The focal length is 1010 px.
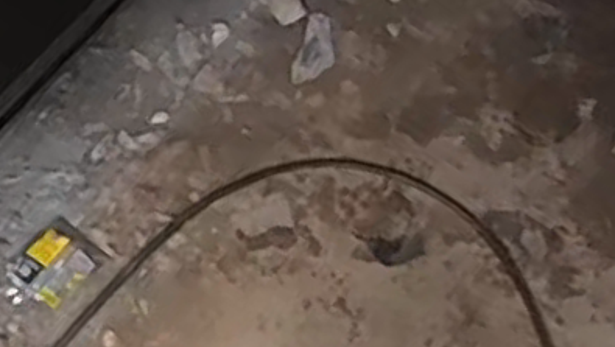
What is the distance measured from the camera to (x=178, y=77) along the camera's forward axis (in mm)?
1762

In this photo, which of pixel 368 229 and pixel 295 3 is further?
pixel 295 3

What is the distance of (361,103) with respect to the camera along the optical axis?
1.789 meters

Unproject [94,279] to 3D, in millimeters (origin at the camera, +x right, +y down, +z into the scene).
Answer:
(-336, 167, 1589)

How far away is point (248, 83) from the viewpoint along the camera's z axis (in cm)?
175.7

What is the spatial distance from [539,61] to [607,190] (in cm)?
27.6

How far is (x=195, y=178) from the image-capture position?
168.4cm

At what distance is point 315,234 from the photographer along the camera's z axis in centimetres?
164.9

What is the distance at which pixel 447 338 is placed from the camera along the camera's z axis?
62.83 inches

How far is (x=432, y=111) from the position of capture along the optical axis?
179.1cm

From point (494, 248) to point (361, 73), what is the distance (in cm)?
39.7

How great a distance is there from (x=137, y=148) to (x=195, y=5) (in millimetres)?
318

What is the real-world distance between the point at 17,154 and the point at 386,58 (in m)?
0.672

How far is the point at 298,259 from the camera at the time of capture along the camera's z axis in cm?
162.9

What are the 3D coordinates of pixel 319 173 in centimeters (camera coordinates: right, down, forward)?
(2.1, 0.0, 170.9)

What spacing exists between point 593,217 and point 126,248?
76.8 cm

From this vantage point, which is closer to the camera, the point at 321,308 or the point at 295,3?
the point at 321,308

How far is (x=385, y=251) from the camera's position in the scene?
64.75 inches

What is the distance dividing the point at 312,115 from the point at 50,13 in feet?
1.615

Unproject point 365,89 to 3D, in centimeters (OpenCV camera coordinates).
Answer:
(10.3, -15.1, 180.2)

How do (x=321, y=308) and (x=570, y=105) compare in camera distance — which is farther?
(x=570, y=105)
